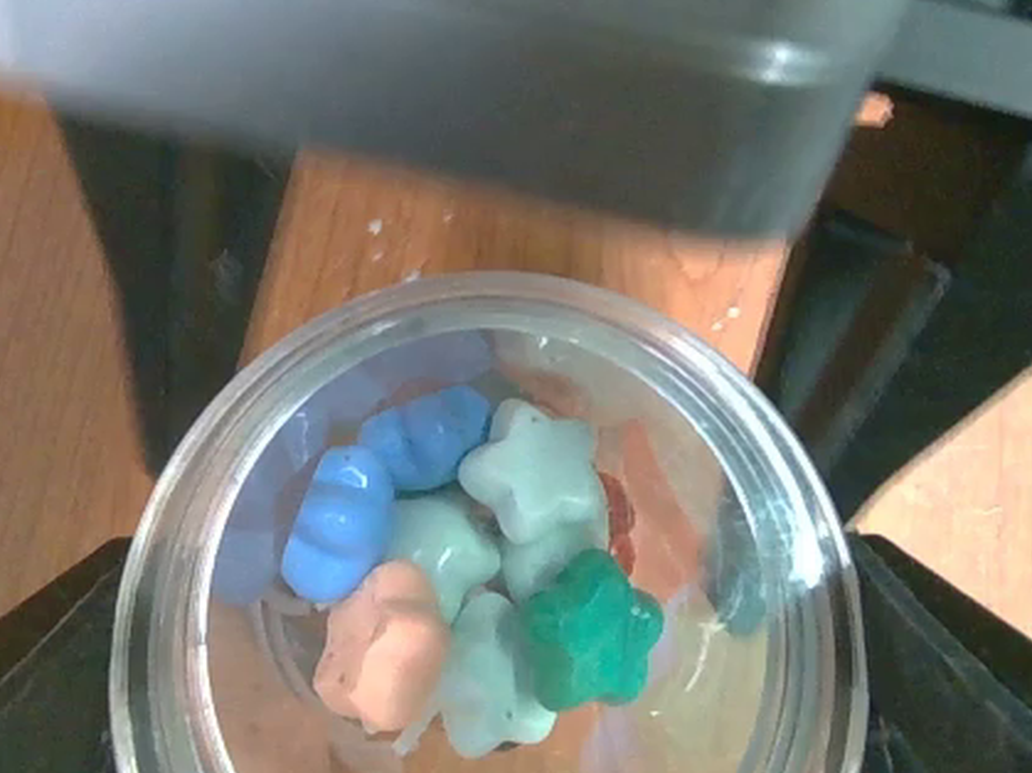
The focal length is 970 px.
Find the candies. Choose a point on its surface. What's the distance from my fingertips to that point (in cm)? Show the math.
Where the fingertips would meet: at (498, 600), depth ~ 9.5 cm
Candies: at (454, 582), depth ~ 14.7 cm
Forward = object depth - fingertip depth = 14.7 - 9.5 = 5.2 cm
Right of the fingertips ~ -0.6 cm
Down from the fingertips ~ 1.6 cm
Straight-line distance = sqrt(forward**2 + right**2 + down**2) = sqrt(5.2**2 + (-0.6)**2 + 1.6**2) = 5.5 cm
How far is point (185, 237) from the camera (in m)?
0.116
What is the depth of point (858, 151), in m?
0.132
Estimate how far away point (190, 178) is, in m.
0.112
